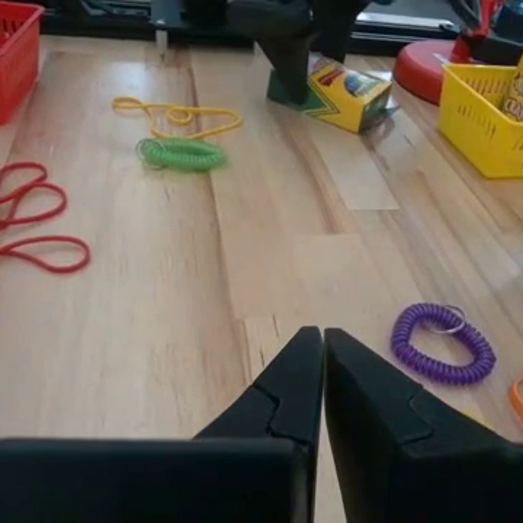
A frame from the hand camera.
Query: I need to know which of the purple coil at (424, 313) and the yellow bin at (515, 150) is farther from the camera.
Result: the yellow bin
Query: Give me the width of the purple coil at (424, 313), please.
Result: 5.3 cm
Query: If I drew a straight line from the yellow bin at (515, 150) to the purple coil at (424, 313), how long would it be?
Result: 19.2 cm
